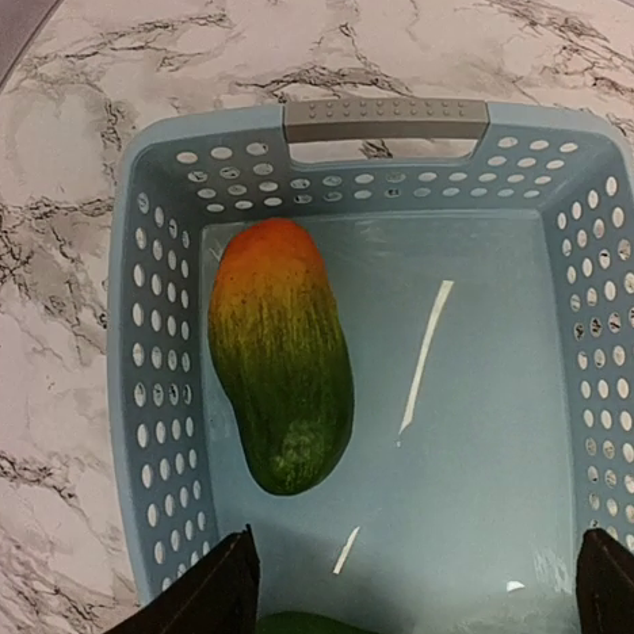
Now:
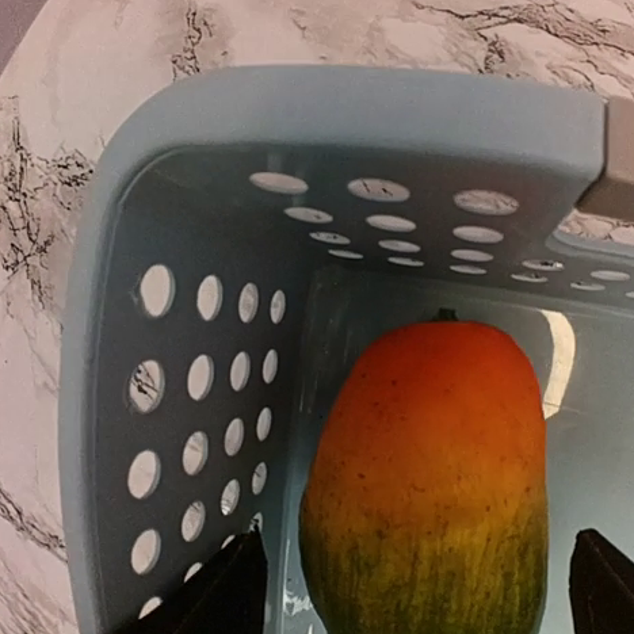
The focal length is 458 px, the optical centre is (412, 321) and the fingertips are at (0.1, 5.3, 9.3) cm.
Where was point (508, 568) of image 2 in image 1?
[307, 309]
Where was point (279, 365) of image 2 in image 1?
[189, 271]
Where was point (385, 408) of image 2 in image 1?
[238, 250]
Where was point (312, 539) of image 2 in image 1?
[214, 323]
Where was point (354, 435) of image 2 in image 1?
[226, 265]
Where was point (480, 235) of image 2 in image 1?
[264, 168]
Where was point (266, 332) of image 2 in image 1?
[181, 249]
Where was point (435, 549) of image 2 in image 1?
[268, 300]
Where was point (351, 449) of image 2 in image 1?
[226, 271]
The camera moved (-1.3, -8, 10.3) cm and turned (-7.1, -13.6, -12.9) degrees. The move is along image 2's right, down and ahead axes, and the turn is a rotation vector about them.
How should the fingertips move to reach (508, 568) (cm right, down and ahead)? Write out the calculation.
In image 1: (307, 309)
Lens distortion: too large to triangulate
Depth ≈ 7.9 cm
Right of the camera ≈ 1.9 cm
Down from the camera ≈ 4.8 cm
From the fingertips = (right, down, depth) - fingertips = (1.9, 4.8, 7.9) - (0.1, 5.3, 9.3) = (1.8, -0.5, -1.4) cm
Would the fingertips close on that exact spot? yes
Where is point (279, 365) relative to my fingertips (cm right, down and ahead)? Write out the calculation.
In image 1: (189, 271)
Lens distortion: large, but it has little effect on this depth
Corrected for the turn = (189, 271) rotated by (7.1, 13.6, 12.9) degrees = (329, 184)
Parallax in y = 184 - 365 = -181 px
Pixels from centre = 184 - 321 = -137 px
Depth = (focal length · move down - pixels from centre · move ahead) / parallax = (458 · (-8) - (-137) · 10.3) / (-181) = (-3664 - (-1411.1)) / (-181) = -2252.9 / (-181) = 12.4 cm
Right of the camera = (x - centre x) · depth / focal length = (279 - 412) · 12.4 / 458 = -3.6 cm
Down from the camera = (y - centre y) · depth / focal length = (365 - 321) · 12.4 / 458 = 1.2 cm
From the fingertips = (right, down, depth) - fingertips = (-3.6, 1.2, 12.4) - (0.1, 5.3, 9.3) = (-3.7, -4.1, 3.1) cm
Would the fingertips close on that exact spot? no
